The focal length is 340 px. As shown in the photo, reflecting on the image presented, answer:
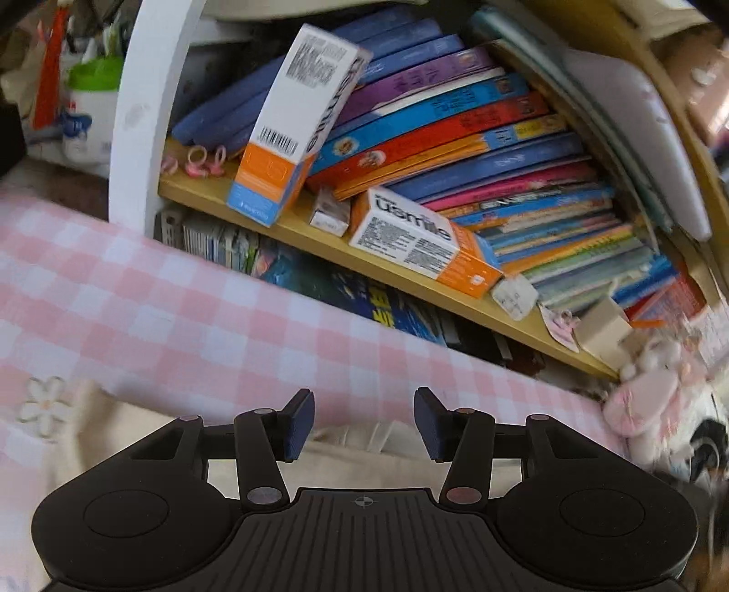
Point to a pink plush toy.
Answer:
[647, 396]

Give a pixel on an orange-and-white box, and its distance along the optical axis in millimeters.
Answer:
(296, 123), 189 millimeters

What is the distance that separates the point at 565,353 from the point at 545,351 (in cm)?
3.4

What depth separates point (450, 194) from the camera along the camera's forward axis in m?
0.304

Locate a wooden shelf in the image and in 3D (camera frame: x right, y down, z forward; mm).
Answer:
(410, 278), at (39, -31, 294)

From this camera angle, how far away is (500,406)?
30.1 cm

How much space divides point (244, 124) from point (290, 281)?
15.5 cm

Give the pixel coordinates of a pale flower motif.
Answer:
[43, 405]

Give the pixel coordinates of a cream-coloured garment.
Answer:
[374, 449]

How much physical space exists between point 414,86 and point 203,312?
9.45 inches

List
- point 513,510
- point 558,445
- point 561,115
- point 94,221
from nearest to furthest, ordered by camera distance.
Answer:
1. point 513,510
2. point 558,445
3. point 94,221
4. point 561,115

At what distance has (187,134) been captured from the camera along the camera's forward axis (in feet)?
0.793

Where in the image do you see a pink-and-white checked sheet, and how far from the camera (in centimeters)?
(182, 319), 20.5 centimeters

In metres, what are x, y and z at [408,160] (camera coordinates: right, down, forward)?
(0.038, -0.135, 0.277)

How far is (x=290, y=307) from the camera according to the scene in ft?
0.849

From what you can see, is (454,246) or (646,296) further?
(646,296)

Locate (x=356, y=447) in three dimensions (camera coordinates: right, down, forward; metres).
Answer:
(-0.005, 0.077, 0.186)

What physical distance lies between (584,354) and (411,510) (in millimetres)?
453

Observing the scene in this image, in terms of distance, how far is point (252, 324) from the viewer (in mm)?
231

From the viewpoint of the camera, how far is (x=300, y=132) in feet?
0.633

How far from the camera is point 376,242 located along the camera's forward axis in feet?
0.906

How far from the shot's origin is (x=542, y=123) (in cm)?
24.8

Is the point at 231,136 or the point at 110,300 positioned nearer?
the point at 110,300
